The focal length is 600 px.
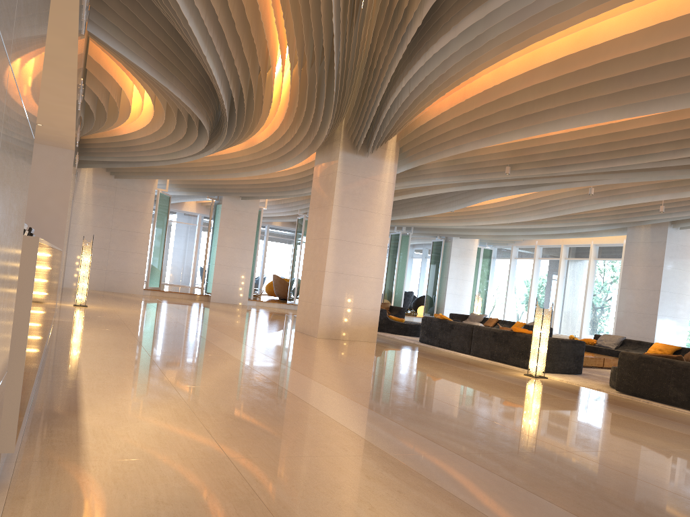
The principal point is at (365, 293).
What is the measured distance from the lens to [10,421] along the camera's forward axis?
2.46 meters

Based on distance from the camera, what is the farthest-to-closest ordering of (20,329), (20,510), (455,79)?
(455,79) > (20,329) > (20,510)

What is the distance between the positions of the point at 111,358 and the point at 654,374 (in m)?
6.48

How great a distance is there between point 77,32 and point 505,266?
22.0 metres

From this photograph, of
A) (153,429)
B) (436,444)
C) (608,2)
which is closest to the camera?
(153,429)

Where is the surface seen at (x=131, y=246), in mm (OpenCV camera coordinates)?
(-7393, -1459, 18829)

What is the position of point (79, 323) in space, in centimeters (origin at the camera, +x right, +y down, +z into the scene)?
(-424, 45, 886)

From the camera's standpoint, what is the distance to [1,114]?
0.98 metres

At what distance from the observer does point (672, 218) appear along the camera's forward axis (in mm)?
14185

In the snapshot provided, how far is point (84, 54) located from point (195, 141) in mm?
5240

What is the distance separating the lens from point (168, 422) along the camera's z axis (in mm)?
3832

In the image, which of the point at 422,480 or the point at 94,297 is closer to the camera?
the point at 422,480

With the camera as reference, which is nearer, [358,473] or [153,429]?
[358,473]

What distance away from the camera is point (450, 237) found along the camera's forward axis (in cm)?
2397

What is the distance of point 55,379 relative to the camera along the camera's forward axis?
4732 millimetres

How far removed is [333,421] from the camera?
14.5 feet

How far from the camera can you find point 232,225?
19919 millimetres

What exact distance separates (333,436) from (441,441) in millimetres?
787

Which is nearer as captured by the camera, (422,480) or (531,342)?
(422,480)

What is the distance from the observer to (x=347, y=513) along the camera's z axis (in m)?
2.65

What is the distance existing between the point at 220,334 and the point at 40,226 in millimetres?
3145

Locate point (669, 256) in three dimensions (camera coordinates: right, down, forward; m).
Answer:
(7.78, -0.93, 15.30)

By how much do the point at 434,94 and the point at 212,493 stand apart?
23.3 feet
